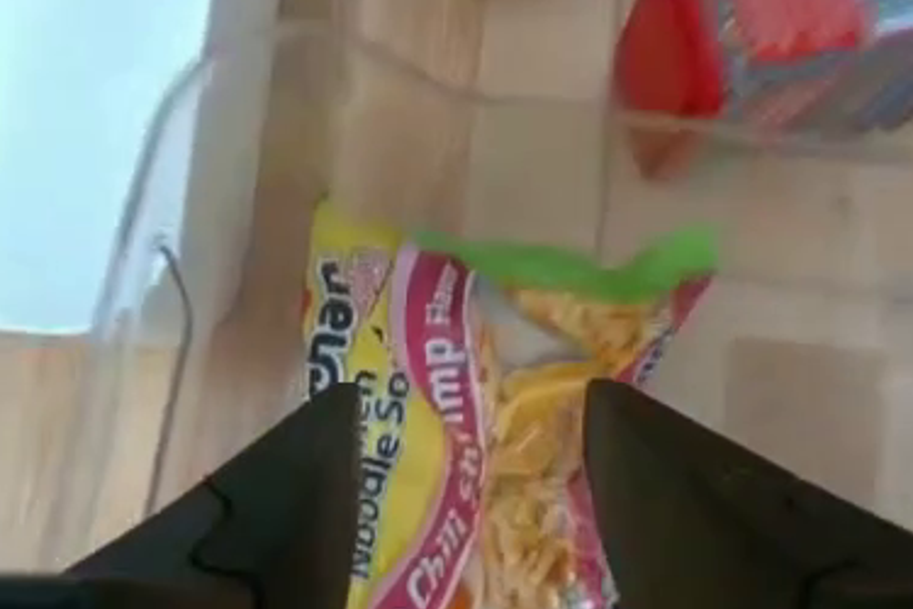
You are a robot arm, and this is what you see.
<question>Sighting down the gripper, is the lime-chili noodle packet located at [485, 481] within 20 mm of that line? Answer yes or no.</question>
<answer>No</answer>
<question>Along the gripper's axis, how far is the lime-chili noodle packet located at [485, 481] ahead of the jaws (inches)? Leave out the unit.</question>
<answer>2.5</answer>
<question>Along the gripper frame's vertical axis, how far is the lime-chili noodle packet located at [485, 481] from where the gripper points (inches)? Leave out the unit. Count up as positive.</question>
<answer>-2.1</answer>
